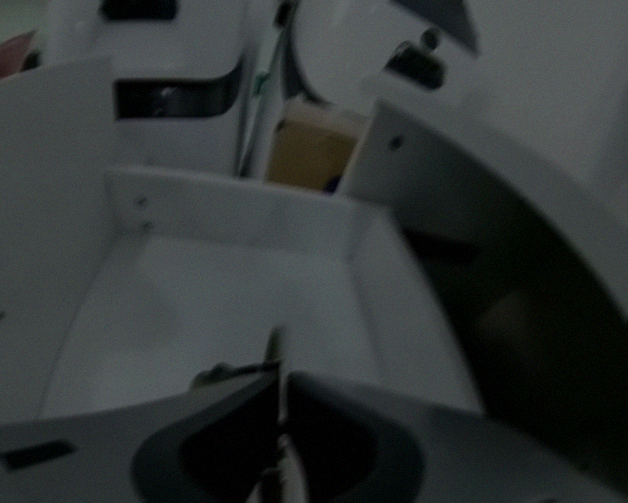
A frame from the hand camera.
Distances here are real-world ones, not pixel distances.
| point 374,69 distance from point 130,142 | 638 mm. |
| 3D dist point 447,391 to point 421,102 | 183 mm. |
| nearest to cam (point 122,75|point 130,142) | Point 122,75. |
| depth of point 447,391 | 138 mm. |
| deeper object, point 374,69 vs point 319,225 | Point 374,69. |
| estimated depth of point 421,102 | 121 mm. |
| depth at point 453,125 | 98 mm. |
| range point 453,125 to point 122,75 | 657 mm. |
